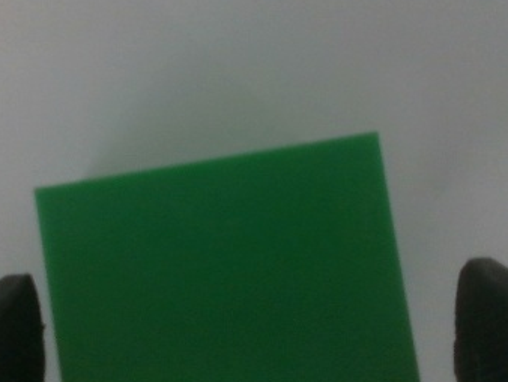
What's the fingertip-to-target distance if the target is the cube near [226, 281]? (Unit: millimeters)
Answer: 17 mm
